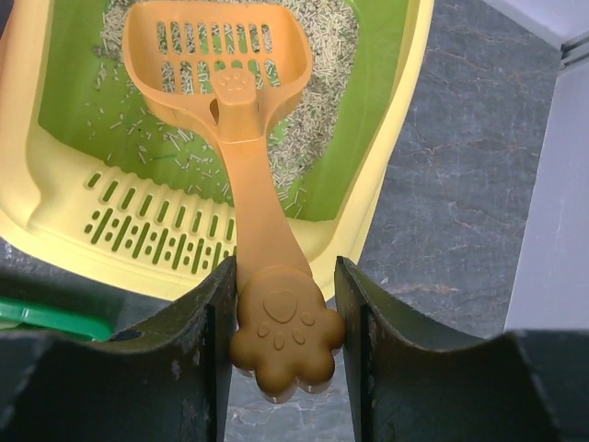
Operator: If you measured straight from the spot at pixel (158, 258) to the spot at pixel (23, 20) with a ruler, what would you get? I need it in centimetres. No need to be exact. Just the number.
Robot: 16
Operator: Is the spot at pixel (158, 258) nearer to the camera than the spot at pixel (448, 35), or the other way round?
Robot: spot at pixel (158, 258)
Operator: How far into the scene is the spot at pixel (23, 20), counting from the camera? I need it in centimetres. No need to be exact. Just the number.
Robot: 20
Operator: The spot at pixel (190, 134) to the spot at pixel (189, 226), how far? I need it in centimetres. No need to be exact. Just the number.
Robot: 12
